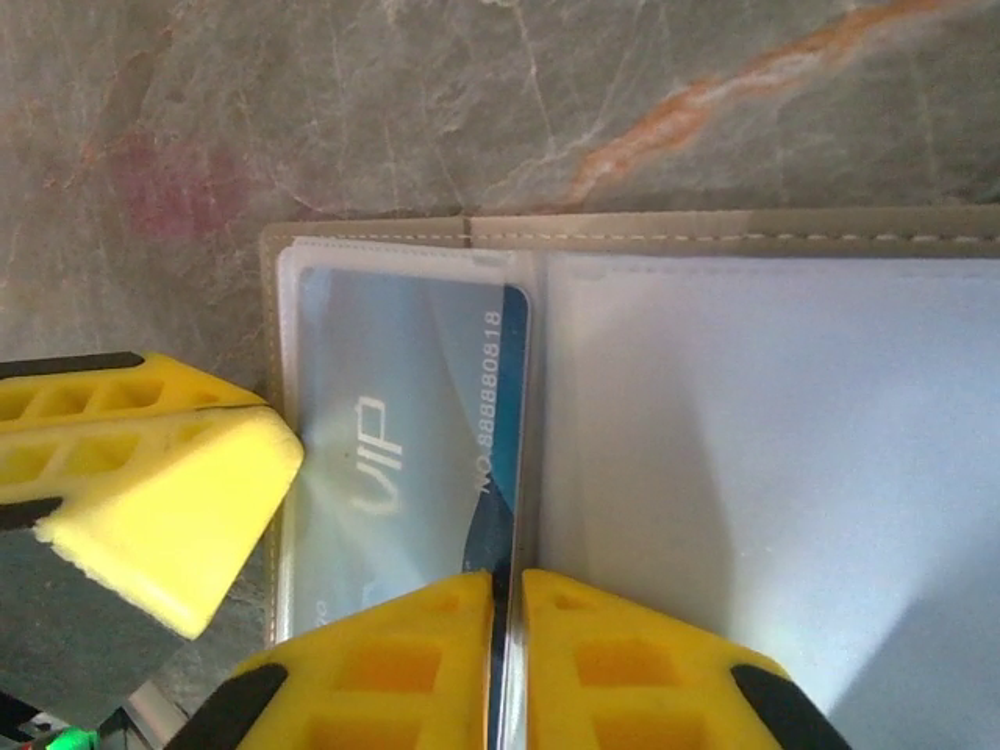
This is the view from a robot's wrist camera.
on the wrist cam picture how far up or down is the blue VIP card from where the fingers aim
Give it in inches.
Up by 1.1in
does the tool need to go right to center on the blue VIP card
Yes or no?
No
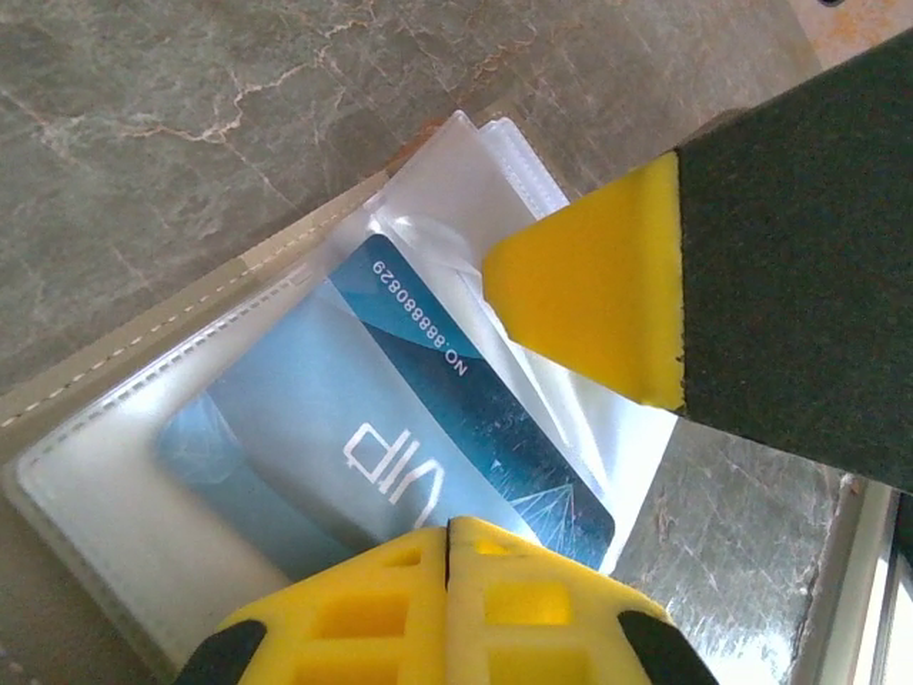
on the wrist cam picture how far up or down is the blue credit card from where the fingers aim
Give it in inches.
Up by 0.7in
does the tool need to go right to center on the blue credit card
Yes or no?
No
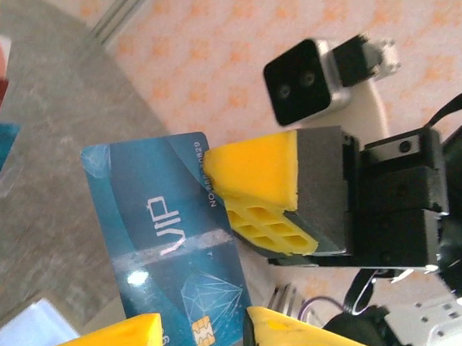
on the wrist cam picture how far up or down is the blue credit card at pixel 163,219 from where the fingers aim
Give it in inches.
Up by 0.5in
does the tool need to go right to center on the blue credit card at pixel 163,219
Yes or no?
No
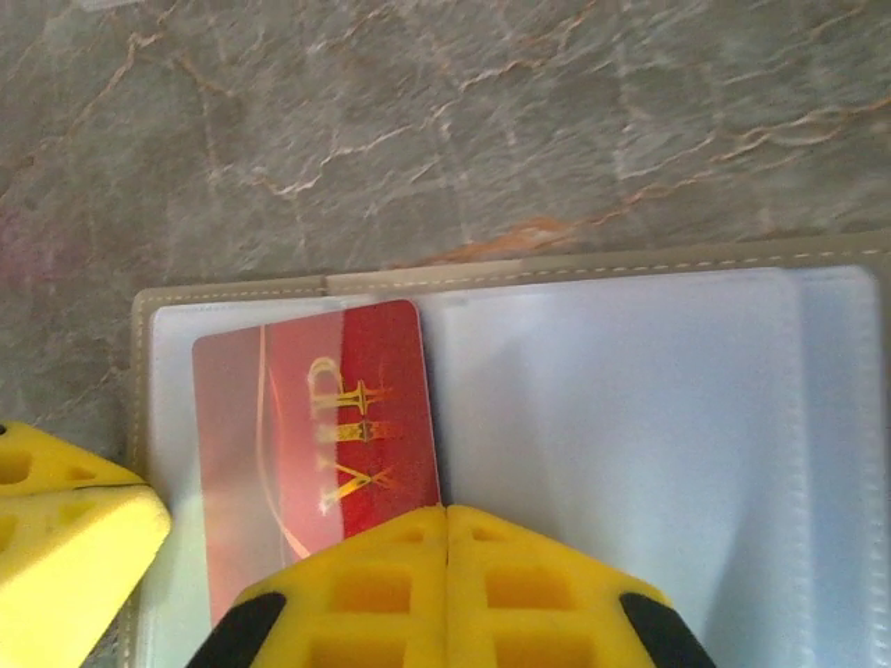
on the wrist cam picture how far up or down is the red VIP credit card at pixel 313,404 from where the fingers aim
Give it in inches.
Up by 0.3in
does the tool need to go right to center on the red VIP credit card
Yes or no?
No
